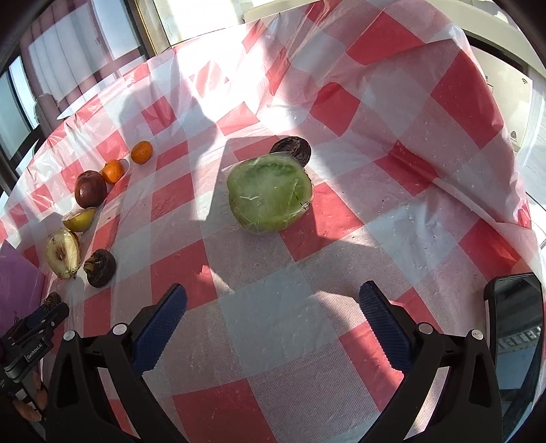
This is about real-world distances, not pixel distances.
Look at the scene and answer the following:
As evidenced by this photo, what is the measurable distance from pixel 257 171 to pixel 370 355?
0.453 ft

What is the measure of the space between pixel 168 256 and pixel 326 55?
0.789 ft

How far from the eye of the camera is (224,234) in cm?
16.5

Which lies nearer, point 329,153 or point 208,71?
point 329,153

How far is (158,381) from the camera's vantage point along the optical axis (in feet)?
0.325

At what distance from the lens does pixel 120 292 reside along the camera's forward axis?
15.0cm

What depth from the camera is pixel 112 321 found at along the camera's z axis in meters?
0.133

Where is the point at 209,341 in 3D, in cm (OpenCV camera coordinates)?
(-4.1, 7.3, 11.4)

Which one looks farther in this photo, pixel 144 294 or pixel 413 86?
pixel 144 294

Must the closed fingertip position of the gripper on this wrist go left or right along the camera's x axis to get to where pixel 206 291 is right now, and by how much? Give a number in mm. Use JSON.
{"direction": "left", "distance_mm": 48}

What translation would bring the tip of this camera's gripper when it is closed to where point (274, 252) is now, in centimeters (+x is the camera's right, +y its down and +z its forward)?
(-0.1, -1.9, 1.6)

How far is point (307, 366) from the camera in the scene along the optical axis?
0.096 m

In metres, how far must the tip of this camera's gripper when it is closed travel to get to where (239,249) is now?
0.041

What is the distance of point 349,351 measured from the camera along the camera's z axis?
0.096m

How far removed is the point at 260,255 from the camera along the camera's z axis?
14.6cm

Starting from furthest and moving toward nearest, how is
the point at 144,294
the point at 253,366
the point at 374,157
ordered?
the point at 374,157 → the point at 144,294 → the point at 253,366

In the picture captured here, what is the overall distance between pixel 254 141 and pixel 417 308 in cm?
24.0

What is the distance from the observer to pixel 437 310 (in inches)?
3.64

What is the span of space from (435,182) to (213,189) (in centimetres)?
20.8

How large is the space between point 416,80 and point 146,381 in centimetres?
29.8

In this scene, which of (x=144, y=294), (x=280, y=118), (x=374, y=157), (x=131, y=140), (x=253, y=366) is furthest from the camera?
(x=131, y=140)

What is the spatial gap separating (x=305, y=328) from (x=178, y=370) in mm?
89

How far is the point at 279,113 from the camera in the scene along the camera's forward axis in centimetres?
25.3

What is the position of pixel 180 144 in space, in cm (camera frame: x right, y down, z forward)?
(-15.3, -13.4, 30.1)

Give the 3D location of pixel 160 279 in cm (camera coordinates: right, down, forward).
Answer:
(-9.3, 4.4, 15.0)

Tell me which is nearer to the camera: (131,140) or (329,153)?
(329,153)

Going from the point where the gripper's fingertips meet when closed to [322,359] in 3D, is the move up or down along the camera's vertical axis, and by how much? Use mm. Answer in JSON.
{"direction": "down", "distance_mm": 37}
